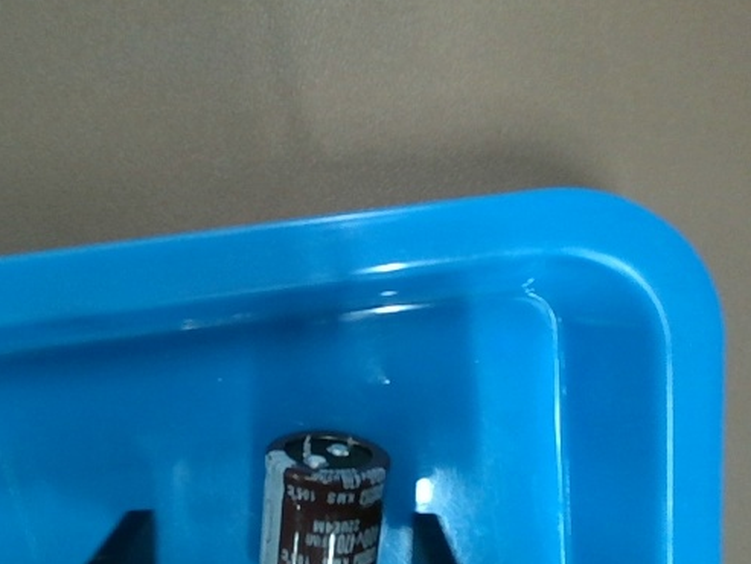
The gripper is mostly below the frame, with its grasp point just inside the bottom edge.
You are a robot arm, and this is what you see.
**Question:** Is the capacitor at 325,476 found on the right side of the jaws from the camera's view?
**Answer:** yes

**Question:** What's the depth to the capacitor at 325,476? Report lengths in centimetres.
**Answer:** approx. 13.2 centimeters

